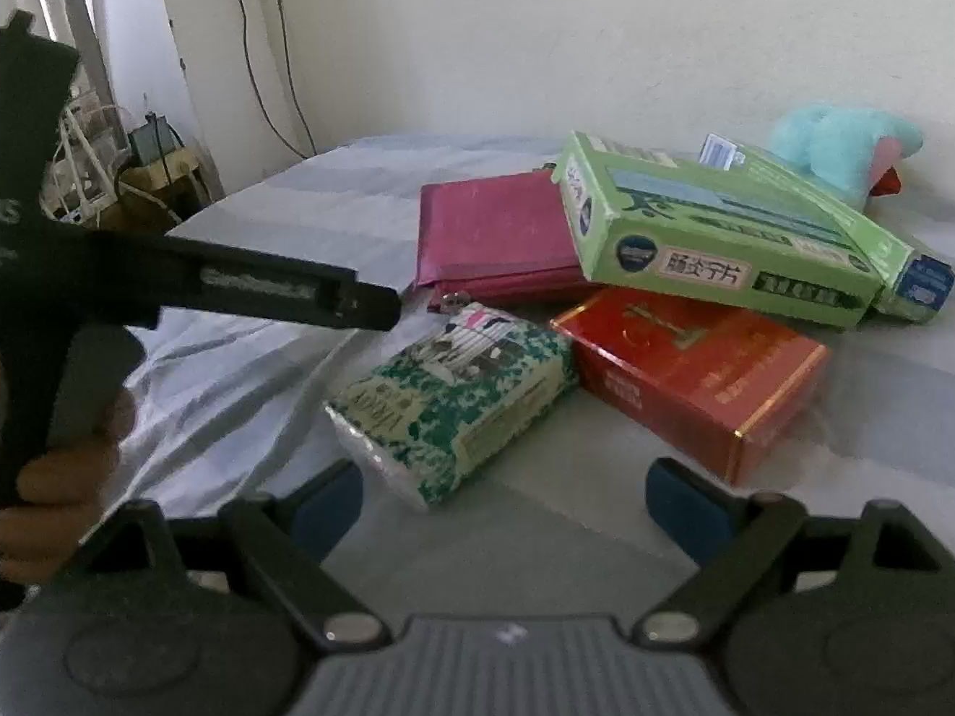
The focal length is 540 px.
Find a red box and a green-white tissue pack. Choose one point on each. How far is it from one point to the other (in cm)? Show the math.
Red box: pixel (693, 373), depth ≈ 16.6 cm
Green-white tissue pack: pixel (455, 402), depth ≈ 16.9 cm
Difference in the image plane ≈ 7.7 cm
Depth difference = 16.9 − 16.6 = 0.3 cm
Total distance = √(difference in the image plane² + depth difference²) = √(7.7² + 0.3²) = 7.7 cm
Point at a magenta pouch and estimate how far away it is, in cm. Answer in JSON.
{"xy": [491, 236], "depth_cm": 23.9}
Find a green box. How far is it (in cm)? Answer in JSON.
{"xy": [708, 236], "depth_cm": 16.4}
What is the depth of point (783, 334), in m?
0.17
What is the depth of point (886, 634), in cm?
4.6
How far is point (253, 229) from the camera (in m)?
0.43
